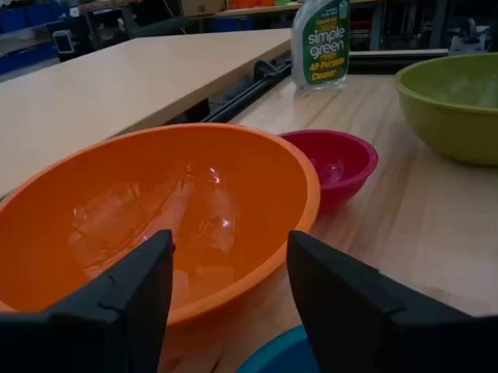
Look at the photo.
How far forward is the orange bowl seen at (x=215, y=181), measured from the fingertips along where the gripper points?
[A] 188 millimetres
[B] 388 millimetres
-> A
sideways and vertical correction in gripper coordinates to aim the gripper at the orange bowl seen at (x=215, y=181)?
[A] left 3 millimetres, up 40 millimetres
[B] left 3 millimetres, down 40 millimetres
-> B
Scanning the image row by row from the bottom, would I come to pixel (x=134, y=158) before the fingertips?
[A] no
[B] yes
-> A
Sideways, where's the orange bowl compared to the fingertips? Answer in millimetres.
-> left 3 millimetres
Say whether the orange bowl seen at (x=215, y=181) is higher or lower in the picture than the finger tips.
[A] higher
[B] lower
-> A
